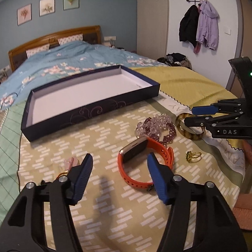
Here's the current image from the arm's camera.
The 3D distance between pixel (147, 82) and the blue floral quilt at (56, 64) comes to 33.0 in.
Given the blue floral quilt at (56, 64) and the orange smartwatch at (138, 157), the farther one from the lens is the blue floral quilt.
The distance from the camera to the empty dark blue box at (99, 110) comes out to 8.3 in.
